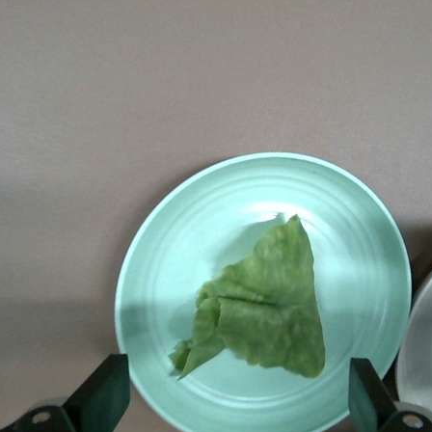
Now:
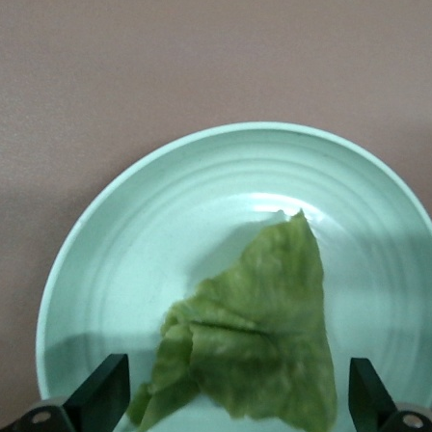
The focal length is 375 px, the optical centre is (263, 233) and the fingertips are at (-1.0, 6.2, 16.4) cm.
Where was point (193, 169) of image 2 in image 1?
[217, 185]
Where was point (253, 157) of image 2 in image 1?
[260, 175]
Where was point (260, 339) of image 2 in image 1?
[268, 308]
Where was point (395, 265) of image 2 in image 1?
[369, 252]
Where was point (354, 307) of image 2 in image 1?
[337, 282]
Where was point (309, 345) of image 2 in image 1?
[303, 312]
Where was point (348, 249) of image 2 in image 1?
[333, 239]
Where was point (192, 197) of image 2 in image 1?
[216, 205]
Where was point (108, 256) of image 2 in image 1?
[158, 250]
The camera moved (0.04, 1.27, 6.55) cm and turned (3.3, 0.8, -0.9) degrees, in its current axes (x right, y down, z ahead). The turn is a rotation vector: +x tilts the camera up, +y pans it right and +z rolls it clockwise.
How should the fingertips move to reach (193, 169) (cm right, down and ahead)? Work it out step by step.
Same point in image 1: (217, 185)
Lens distortion: small
With the camera's turn undone = (217, 185) rotated by (-3.3, -0.8, 0.9) degrees = (213, 206)
Shift in y = 206 − 169 = 37 px
Pixels from centre = 206 − 233 = -27 px
Depth = (focal length × move down − pixels from centre × move ahead) / shift = (375 × 1.27 − (-27) × 6.55) / 37 = (476.25 − (-176.85)) / 37 = 653.1 / 37 = 17.7 cm
Right of the camera = (x − centre x) × depth / focal length = (193 − 263) × 17.7 / 375 = -3.3 cm
Down from the camera = (y − centre y) × depth / focal length = (169 − 233) × 17.7 / 375 = -3.0 cm
Offset = (right, down, depth) − fingertips = (-3.3, -3.0, 17.7) − (-1.0, 6.2, 16.4) = (-2.3, -9.2, 1.3) cm
Between the fingers? no
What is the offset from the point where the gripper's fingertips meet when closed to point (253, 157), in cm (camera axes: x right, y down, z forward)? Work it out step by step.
Same point in image 1: (260, 175)
Lens distortion: small
With the camera's turn undone = (260, 175) rotated by (-3.3, -0.8, 0.9) degrees = (256, 197)
Shift in y = 197 − 157 = 40 px
Pixels from centre = 197 − 233 = -36 px
Depth = (focal length × move down − pixels from centre × move ahead) / shift = (375 × 1.27 − (-36) × 6.55) / 40 = (476.25 − (-235.8)) / 40 = 712.05 / 40 = 17.8 cm
Right of the camera = (x − centre x) × depth / focal length = (253 − 263) × 17.8 / 375 = -0.5 cm
Down from the camera = (y − centre y) × depth / focal length = (157 − 233) × 17.8 / 375 = -3.6 cm
Offset = (right, down, depth) − fingertips = (-0.5, -3.6, 17.8) − (-1.0, 6.2, 16.4) = (0.5, -9.8, 1.4) cm
Between the fingers? no
